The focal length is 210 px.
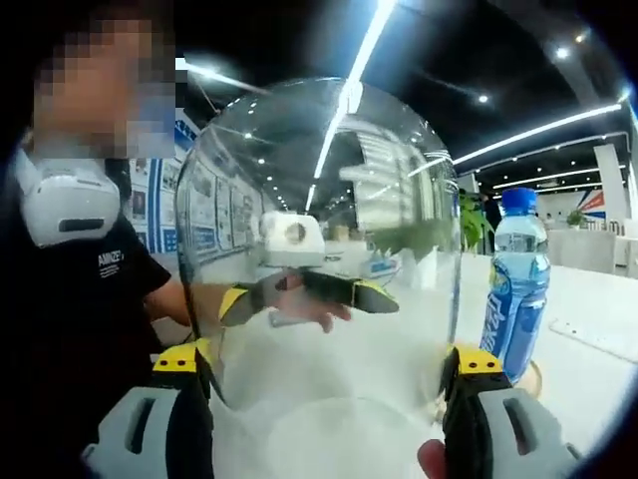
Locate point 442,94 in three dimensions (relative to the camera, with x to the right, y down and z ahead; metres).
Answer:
(1.633, -2.162, 2.085)

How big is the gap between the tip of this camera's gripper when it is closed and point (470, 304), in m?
0.446

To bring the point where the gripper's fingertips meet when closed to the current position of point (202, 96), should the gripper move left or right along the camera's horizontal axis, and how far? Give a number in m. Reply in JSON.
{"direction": "left", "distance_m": 1.654}

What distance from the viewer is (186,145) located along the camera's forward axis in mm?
1986

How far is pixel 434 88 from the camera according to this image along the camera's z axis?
2.012m

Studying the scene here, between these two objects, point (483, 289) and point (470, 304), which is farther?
point (483, 289)

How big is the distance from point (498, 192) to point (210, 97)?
6519mm

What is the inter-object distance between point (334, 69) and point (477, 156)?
11.627 feet

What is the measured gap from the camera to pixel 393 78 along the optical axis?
6.569ft

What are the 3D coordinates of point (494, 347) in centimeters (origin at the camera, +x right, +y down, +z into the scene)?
(16.6, 10.1, 14.0)

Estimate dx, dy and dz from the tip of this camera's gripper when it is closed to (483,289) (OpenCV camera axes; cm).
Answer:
(44.7, 7.4, 35.5)

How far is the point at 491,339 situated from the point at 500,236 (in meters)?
0.103

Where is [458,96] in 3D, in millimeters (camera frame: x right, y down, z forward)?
(1878, -2153, 2009)

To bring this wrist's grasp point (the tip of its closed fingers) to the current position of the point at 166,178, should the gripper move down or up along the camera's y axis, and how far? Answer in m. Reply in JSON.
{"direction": "up", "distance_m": 0.759}

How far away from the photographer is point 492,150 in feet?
9.870

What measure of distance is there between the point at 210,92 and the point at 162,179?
1.411 m

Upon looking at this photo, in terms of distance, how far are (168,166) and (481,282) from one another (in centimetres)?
262.9

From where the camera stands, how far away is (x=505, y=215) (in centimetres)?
14.6

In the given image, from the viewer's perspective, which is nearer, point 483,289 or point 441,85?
point 483,289

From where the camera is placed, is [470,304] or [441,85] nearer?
[470,304]

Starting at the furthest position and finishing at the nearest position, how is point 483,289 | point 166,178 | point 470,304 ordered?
point 166,178
point 483,289
point 470,304

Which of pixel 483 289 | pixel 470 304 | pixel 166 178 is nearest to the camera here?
pixel 470 304

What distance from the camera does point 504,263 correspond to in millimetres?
137

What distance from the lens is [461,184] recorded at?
13.670ft

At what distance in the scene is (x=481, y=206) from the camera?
3161 millimetres

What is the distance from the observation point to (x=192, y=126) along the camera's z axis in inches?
80.98

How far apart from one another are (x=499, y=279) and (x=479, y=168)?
17.935ft
